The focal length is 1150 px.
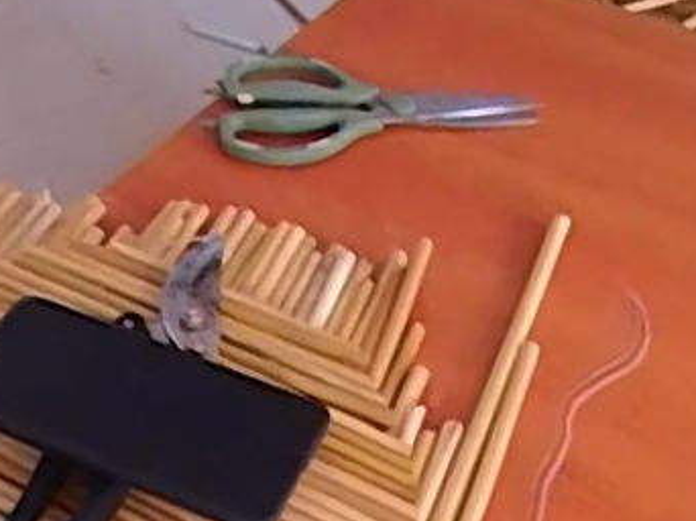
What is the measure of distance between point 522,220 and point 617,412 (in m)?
0.145

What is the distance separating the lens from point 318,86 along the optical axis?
762mm

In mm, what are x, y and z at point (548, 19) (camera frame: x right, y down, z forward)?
(151, -182, 865)

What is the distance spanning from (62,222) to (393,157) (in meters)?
0.209

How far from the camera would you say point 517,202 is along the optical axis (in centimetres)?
68.8

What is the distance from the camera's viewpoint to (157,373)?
21.00 inches

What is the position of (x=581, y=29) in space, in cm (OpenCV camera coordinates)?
(17.1, -17.0, 84.1)

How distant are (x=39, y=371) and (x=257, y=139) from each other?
0.256m

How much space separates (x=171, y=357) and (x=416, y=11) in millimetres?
459

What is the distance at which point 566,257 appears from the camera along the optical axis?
2.139ft

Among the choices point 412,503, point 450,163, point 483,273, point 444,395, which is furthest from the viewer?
point 450,163

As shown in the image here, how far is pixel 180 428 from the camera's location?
20.36 inches

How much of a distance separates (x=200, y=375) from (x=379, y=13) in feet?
1.468

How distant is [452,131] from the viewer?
29.27 inches

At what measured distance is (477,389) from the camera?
1.918ft

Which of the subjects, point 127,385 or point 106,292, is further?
point 106,292

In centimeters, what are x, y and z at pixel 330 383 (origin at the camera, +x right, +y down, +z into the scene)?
(-0.9, 6.1, 57.1)

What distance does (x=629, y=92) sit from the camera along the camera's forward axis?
0.768m

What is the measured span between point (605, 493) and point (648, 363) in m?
0.088

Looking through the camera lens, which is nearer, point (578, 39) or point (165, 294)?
point (165, 294)

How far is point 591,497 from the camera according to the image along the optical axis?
21.19 inches

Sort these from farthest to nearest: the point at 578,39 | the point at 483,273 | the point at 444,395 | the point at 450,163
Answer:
the point at 578,39, the point at 450,163, the point at 483,273, the point at 444,395

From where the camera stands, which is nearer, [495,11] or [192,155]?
[192,155]
